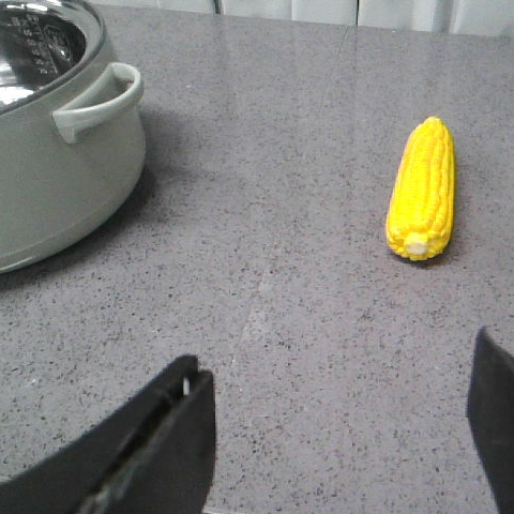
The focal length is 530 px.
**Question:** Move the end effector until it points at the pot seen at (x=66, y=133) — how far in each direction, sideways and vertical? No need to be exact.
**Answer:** left: 18cm, up: 2cm

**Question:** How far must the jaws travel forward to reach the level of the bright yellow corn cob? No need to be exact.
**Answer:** roughly 28cm

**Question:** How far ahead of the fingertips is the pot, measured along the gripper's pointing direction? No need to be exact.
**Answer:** roughly 26cm

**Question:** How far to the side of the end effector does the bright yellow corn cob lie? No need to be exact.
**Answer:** right: 6cm

